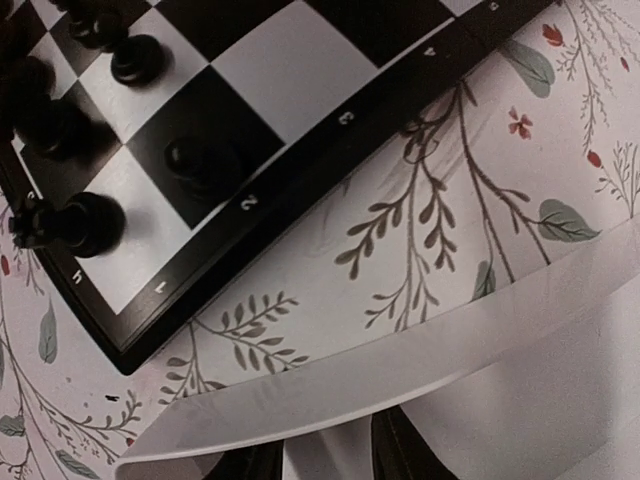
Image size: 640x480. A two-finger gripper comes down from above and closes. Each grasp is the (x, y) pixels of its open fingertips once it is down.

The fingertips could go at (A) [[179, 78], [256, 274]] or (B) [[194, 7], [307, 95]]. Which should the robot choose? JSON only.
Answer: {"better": "A", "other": "misses"}

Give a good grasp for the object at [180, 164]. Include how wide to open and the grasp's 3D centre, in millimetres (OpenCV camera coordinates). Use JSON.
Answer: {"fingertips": [[166, 130], [255, 215]], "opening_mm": 31, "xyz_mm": [-26, -16, 75]}

